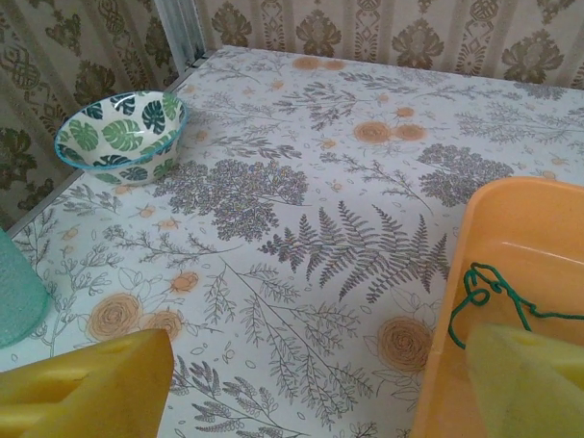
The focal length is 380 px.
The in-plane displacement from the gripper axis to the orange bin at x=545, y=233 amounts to 18cm right and 7cm down.
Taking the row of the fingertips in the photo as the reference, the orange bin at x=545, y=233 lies above it.
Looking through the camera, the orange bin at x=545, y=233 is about 28cm away.
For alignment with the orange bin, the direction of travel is right.
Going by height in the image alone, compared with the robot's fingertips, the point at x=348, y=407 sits lower.
